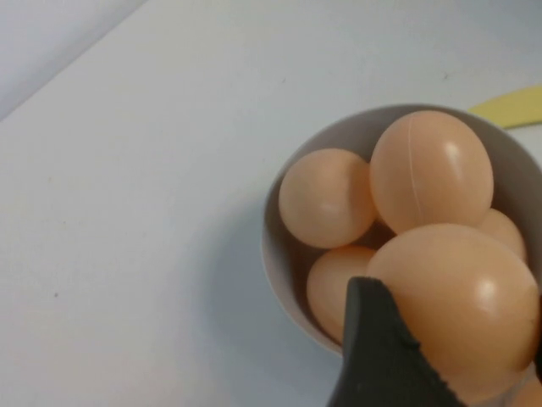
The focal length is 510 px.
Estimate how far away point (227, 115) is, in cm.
32.4
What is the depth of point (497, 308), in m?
0.12
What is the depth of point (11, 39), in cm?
37.2
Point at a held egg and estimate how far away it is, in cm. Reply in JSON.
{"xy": [467, 309], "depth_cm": 12.4}
